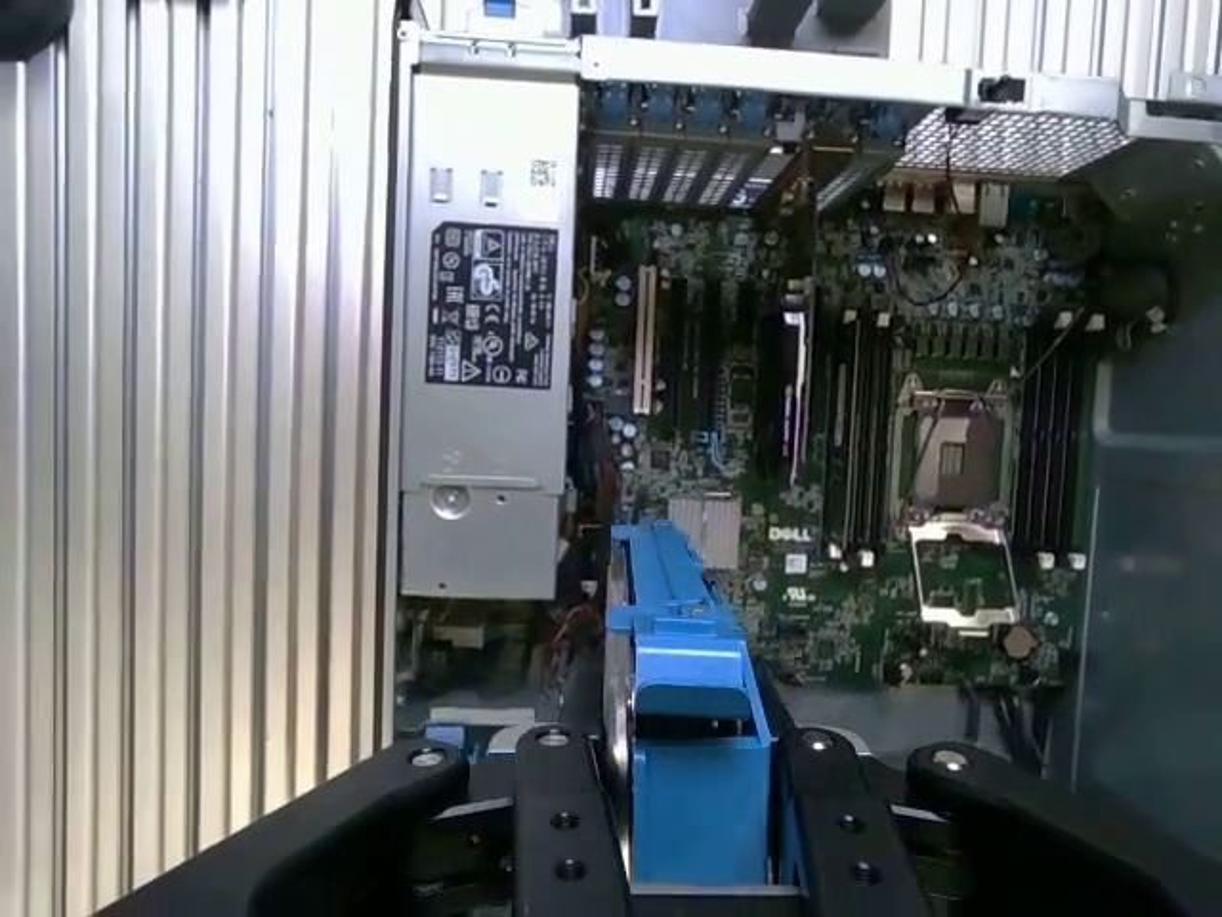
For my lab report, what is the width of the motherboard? 29.8 centimeters.
